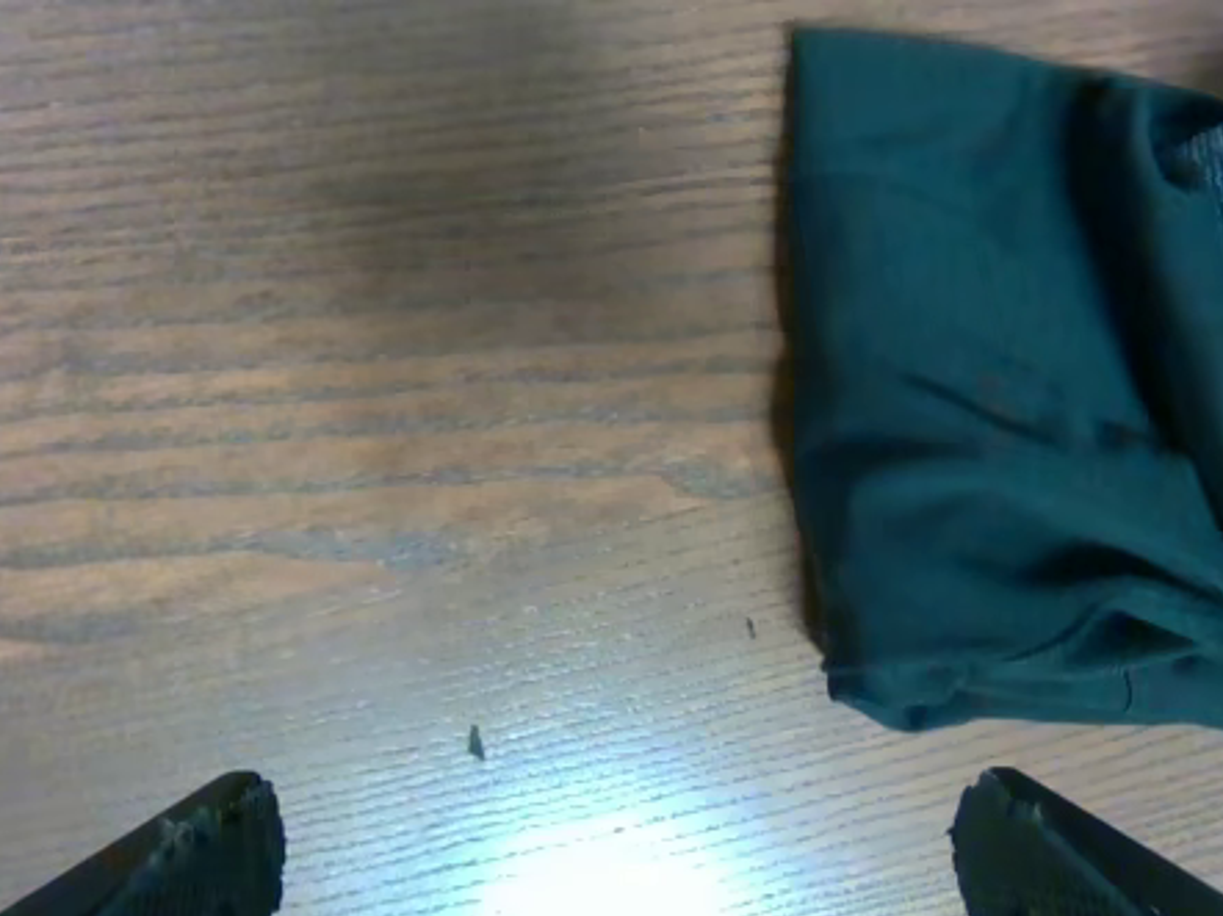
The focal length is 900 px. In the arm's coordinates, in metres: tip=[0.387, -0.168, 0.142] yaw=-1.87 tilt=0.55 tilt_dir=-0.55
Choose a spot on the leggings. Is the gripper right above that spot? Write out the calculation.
Leggings: pixel (1005, 416)
Where the gripper would land: (536, 664)
Error right in the picture: about 0.129 m
Error up in the picture: about 0.070 m
Picture right, in the arm's axes = (cos(yaw), sin(yaw)) = (cos(-1.87), sin(-1.87)) = (-0.295, -0.956)
Picture up, in the arm's axes = (-sin(yaw), cos(yaw)) = (0.956, -0.295)
Move = error right * picture right + error up * picture up = 0.129 * (-0.295, -0.956) + 0.070 * (0.956, -0.295) = (0.029, -0.144) m
New position = tip + move = (0.387, -0.168) + (0.029, -0.144) = (0.416, -0.312) m
Length of the move = sqrt(0.029^2 + (-0.144)^2) = 0.147 m
Lined up (within 0.02 m)? 0.147 >= 0.02, so no
